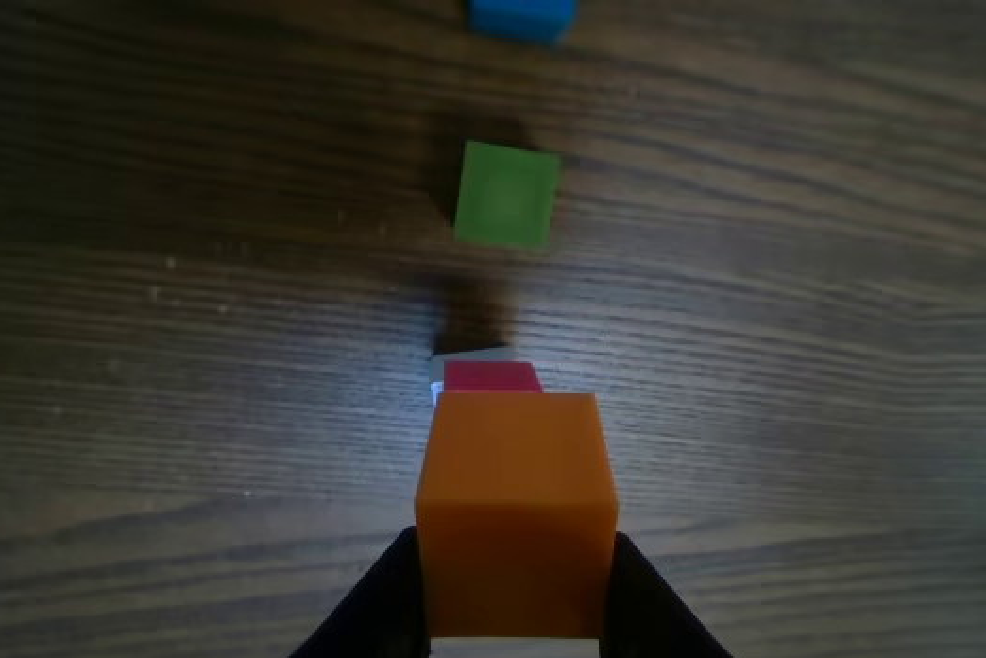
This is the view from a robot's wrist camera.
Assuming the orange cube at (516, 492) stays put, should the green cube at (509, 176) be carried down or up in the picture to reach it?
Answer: down
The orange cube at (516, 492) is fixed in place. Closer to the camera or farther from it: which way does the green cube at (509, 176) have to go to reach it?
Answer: closer
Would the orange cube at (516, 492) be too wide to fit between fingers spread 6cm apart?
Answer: No
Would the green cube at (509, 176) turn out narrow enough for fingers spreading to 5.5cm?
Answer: Yes
